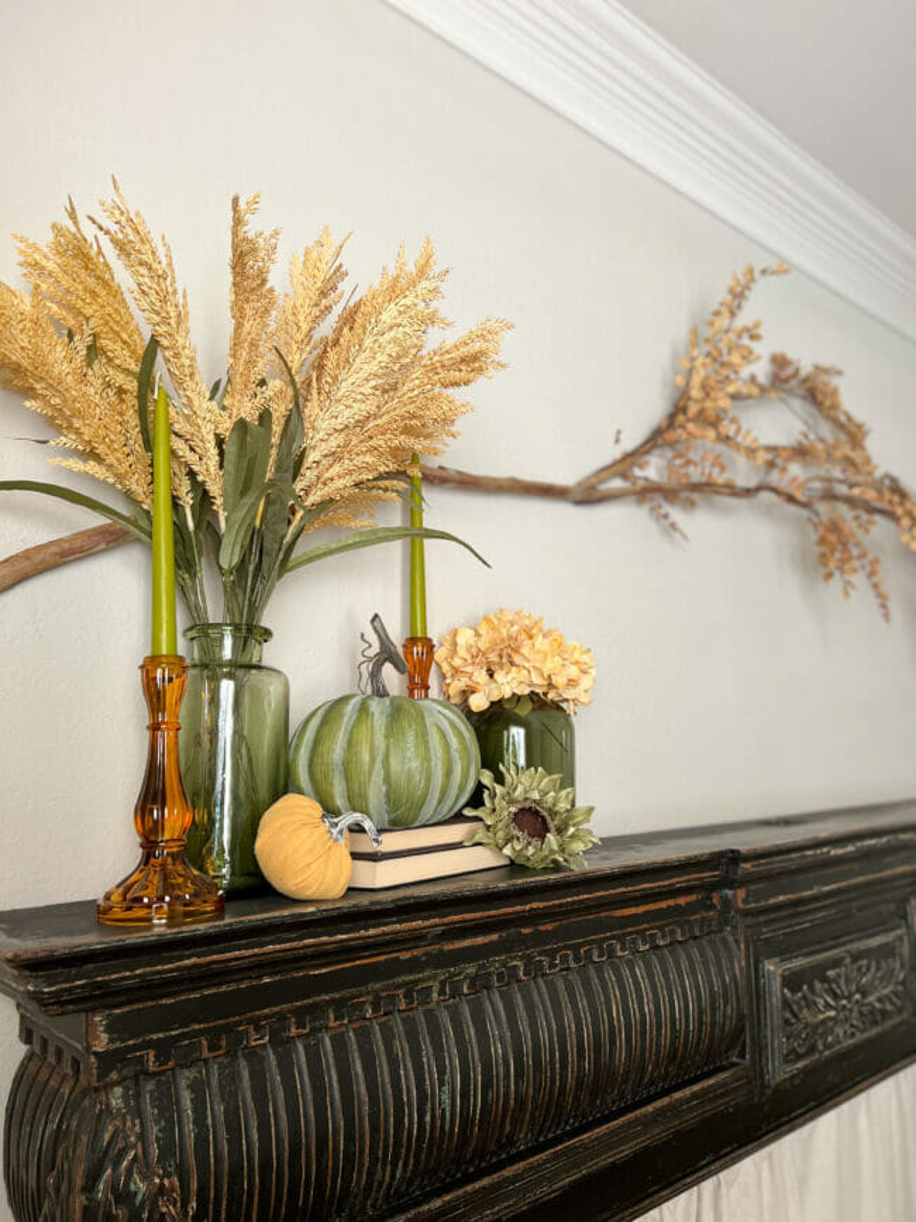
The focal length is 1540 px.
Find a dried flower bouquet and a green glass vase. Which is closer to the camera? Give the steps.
Dried flower bouquet: at (515, 664), depth ≈ 172.9 cm
Green glass vase: at (233, 749), depth ≈ 141.8 cm
Compare the depths: 141.8 < 172.9
Closer: green glass vase
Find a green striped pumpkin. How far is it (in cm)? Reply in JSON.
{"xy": [386, 758], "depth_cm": 146.9}
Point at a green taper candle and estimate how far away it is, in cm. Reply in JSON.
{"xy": [161, 536], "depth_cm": 134.9}
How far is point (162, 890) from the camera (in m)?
1.289
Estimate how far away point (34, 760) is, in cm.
145.4
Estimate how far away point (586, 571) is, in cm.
208.8
